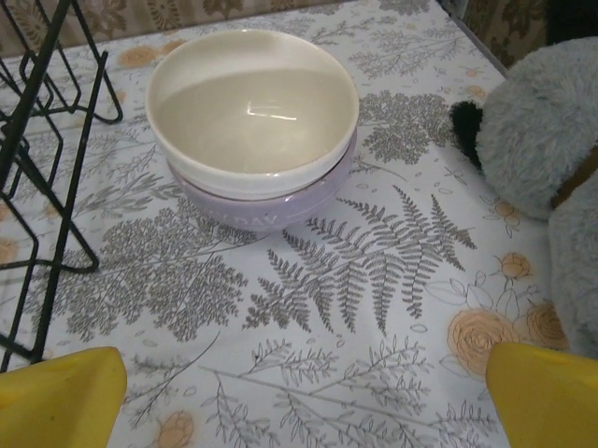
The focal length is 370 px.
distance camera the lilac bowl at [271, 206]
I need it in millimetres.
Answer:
190
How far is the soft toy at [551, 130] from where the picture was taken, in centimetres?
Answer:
19.9
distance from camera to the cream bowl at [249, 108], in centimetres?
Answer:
24.3
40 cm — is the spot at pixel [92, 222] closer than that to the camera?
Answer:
yep
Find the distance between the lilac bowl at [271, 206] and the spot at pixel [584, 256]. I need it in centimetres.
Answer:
14.6
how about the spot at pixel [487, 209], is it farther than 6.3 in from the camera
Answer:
yep
